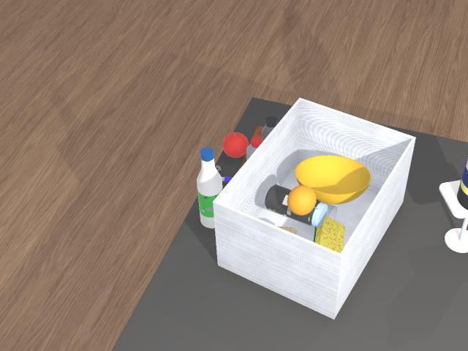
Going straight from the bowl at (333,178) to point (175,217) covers 1.18 m.
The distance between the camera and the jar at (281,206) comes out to 1.62 m.
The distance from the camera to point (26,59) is 3.58 m.
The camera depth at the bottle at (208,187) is 1.65 m.
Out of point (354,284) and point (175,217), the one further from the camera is point (175,217).
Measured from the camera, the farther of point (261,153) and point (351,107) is point (351,107).
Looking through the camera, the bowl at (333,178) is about 1.73 m away.
